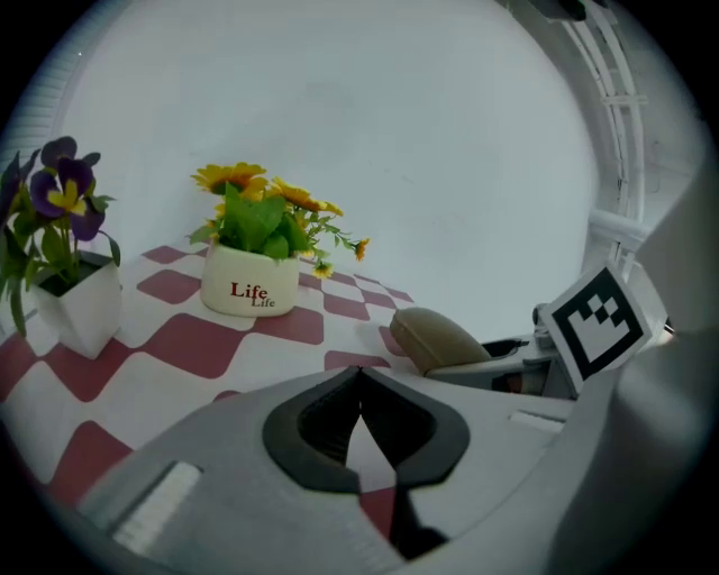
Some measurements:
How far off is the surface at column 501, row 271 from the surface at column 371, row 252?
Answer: My estimate is 0.629 m.
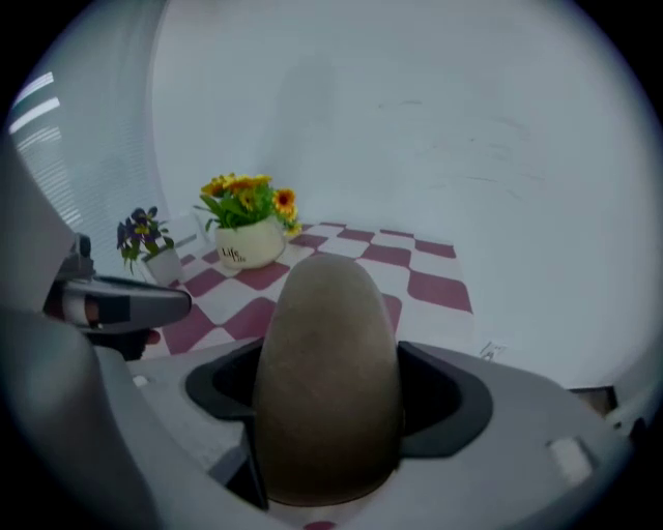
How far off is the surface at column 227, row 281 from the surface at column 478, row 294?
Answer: My estimate is 0.575 m.
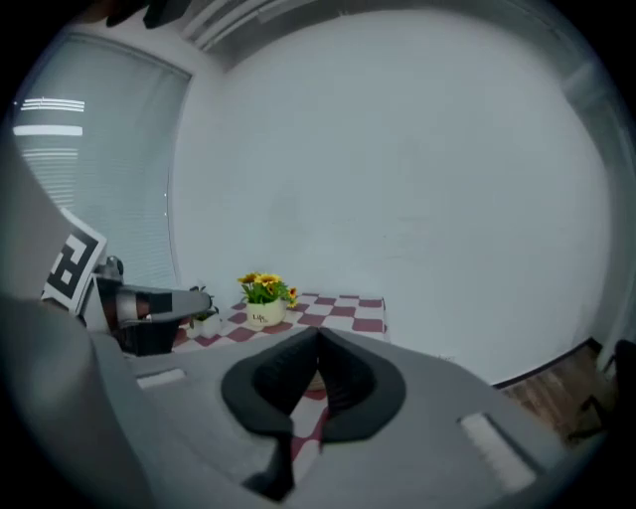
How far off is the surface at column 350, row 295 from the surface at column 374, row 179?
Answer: My estimate is 0.463 m.
